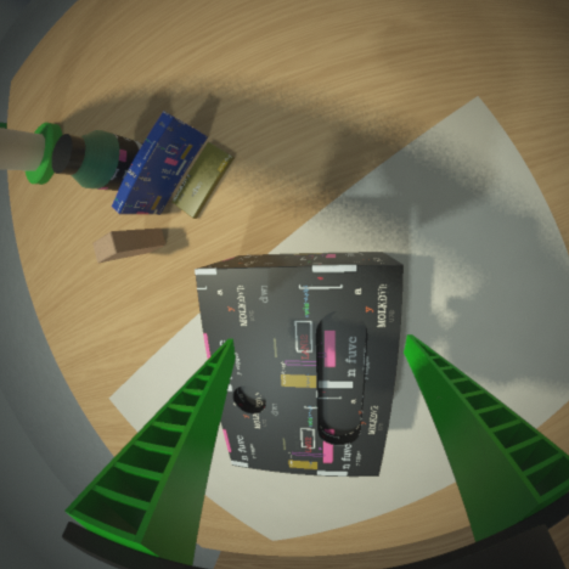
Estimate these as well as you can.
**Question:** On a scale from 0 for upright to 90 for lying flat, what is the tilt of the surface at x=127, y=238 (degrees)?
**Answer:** 0°

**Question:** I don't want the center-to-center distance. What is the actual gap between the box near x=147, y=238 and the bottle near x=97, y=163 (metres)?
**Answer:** 0.040 m

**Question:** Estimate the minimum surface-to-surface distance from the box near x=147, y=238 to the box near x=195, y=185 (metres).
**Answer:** 0.029 m

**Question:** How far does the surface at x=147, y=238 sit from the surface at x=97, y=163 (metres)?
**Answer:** 0.081 m

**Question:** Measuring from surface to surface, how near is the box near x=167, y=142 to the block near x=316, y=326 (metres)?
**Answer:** 0.088 m

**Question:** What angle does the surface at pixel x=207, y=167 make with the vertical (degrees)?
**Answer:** 90°

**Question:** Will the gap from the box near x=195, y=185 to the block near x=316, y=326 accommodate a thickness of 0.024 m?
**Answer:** yes

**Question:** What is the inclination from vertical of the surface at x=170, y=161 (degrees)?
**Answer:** 0°

